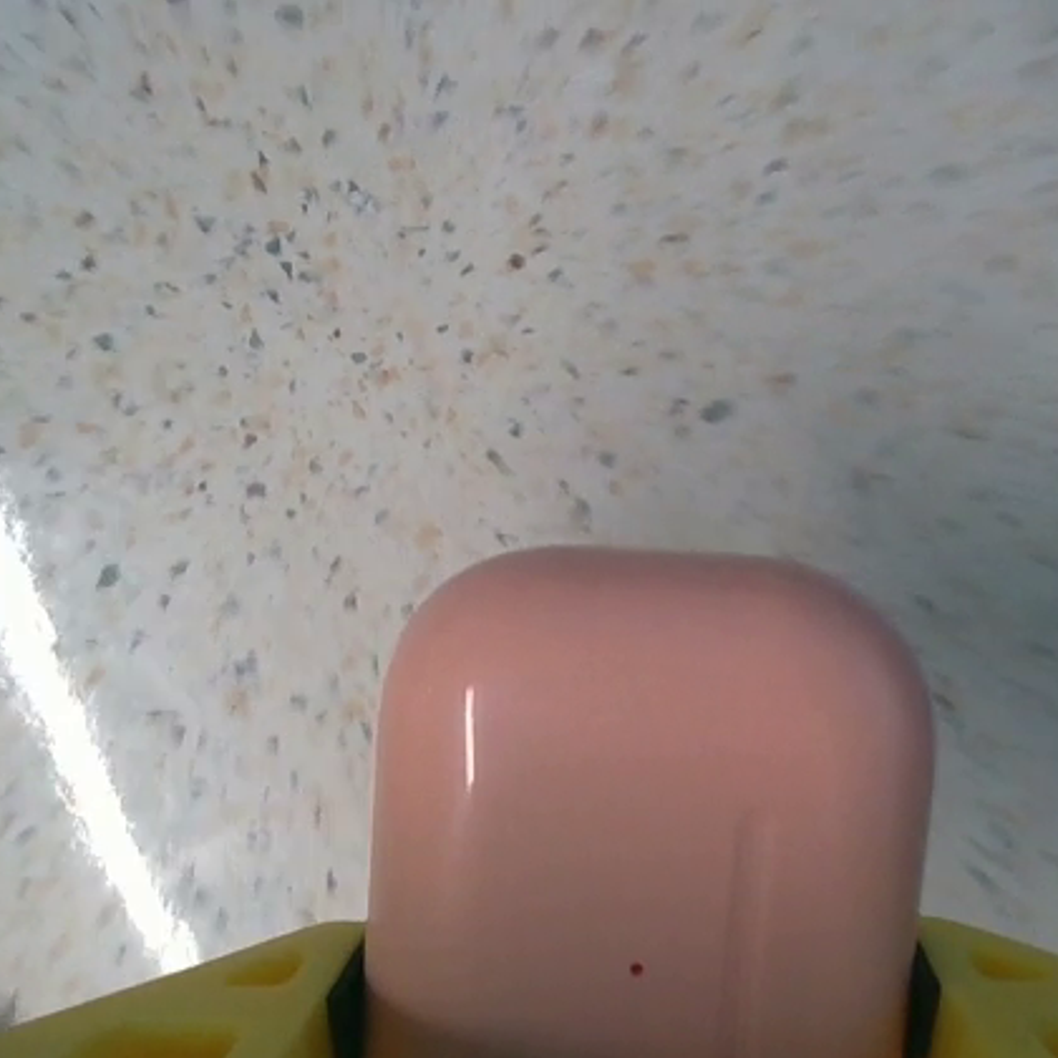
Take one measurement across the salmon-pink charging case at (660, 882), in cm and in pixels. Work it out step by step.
True size ≈ 4.1 cm
Edges: (374, 867), (917, 896)
Apparent size = √((917 − 374)² + (896 − 867)²) = 544 px
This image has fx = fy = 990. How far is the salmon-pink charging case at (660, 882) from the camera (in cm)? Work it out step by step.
Depth = focal length × true size / apparent size = 990 × 4.1 / 544 = 7.5 cm
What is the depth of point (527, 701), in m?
0.07
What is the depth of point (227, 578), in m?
0.16
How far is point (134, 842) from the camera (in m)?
0.17
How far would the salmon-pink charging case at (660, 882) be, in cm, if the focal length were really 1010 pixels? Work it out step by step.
Depth = focal length × true size / apparent size = 1010 × 4.1 / 544 = 7.6 cm
